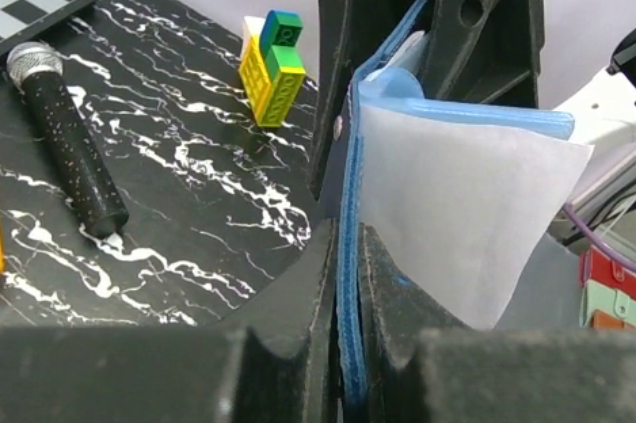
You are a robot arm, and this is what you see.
Operator: Width across the black cylinder @ (87, 182), please. (Unit: inches) Number only.
Robot: 1.6
Operator: What's the depth of the black cylinder @ (87, 182) in this frame, in inches? Number only.
Robot: 19.4
